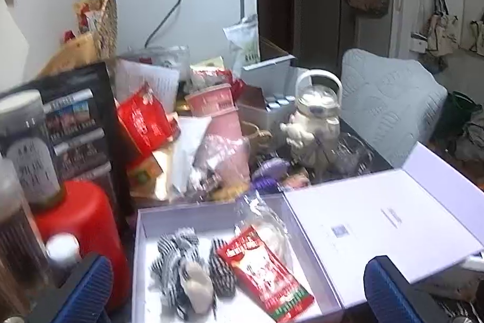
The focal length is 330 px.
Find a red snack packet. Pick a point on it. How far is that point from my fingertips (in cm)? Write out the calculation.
Where the fingertips would meet: pixel (233, 248), depth ~ 13.1 cm
Red snack packet: pixel (265, 273), depth ~ 39.6 cm
Ahead = object depth - fingertip depth = 39.6 - 13.1 = 26.5 cm
Right of the fingertips ~ 4.0 cm
Down from the fingertips ~ 10.5 cm
Distance = sqrt(ahead**2 + right**2 + down**2) = sqrt(26.5**2 + 4.0**2 + 10.5**2) = 28.8 cm
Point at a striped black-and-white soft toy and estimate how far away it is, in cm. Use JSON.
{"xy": [184, 271], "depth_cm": 36.2}
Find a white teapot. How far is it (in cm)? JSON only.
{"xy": [315, 116], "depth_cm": 60.7}
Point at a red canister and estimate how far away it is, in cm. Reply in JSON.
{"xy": [82, 223], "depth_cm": 30.4}
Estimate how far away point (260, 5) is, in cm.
360.2
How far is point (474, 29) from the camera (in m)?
1.782
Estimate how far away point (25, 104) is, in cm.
25.3
